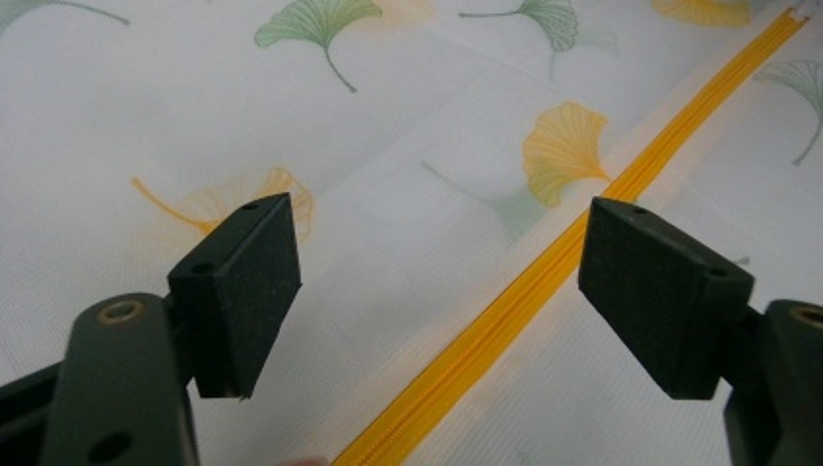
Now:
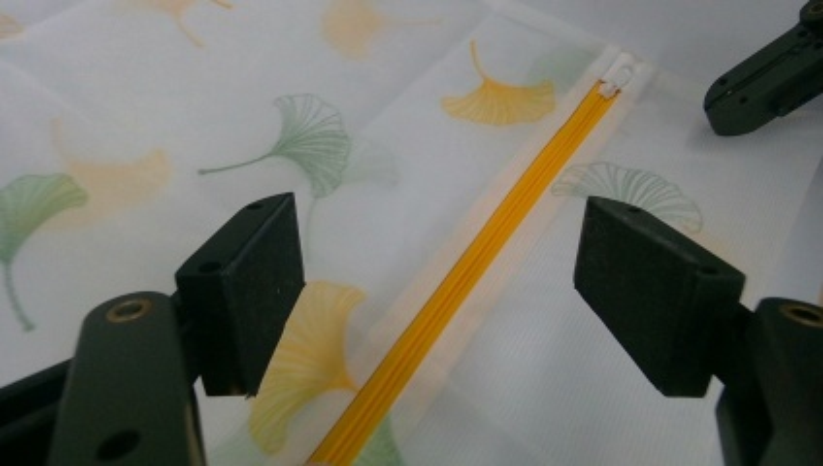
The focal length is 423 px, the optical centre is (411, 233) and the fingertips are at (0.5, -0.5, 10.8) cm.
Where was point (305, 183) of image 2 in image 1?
[545, 40]
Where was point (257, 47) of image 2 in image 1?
out of view
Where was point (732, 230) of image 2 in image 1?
out of view
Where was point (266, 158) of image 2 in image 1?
[515, 14]
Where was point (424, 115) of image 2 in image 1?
[637, 9]
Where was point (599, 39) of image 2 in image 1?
out of view
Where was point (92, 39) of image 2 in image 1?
out of view
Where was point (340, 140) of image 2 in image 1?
[569, 15]
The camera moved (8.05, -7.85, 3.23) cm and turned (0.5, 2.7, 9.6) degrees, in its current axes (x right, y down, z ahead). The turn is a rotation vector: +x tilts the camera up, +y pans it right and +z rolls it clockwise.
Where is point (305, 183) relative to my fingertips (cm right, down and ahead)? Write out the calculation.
Match in image 1: (545, 40)
Lens distortion: small
Without the rotation = (545, 40) rotated by (-0.5, -2.7, -9.6) degrees = (490, 29)
Parallax in x = 490 - 305 = 185 px
Pixels from centre = 490 - 411 = 79 px
Depth = (focal length * move right - pixels from centre * move ahead) / parallax = (423 * 8.05 - 79 * 3.23) / 185 = (3405.15 - 255.17) / 185 = 3149.98 / 185 = 17.0 cm
Right of the camera = (x - centre x) * depth / focal length = (305 - 411) * 17.0 / 423 = -4.3 cm
Down from the camera = (y - centre y) * depth / focal length = (183 - 233) * 17.0 / 423 = -2.0 cm
Offset = (right, down, depth) - fingertips = (-4.3, -2.0, 17.0) - (0.5, -0.5, 10.8) = (-4.8, -1.5, 6.2) cm
If I closed now, would that point be between the fingertips? no
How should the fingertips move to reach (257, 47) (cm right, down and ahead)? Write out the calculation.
Match in image 1: out of view, so can't triangulate
Depth by eye ≈ 20.6 cm
Right of the camera = (x - centre x) * depth / focal length = (257 - 411) * 20.6 / 423 = -7.5 cm
Down from the camera = (y - centre y) * depth / focal length = (47 - 233) * 20.6 / 423 = -9.1 cm
Offset = (right, down, depth) - fingertips = (-7.5, -9.1, 20.6) - (0.5, -0.5, 10.8) = (-8.0, -8.6, 9.8) cm
If I closed now, would that point be between the fingertips? no
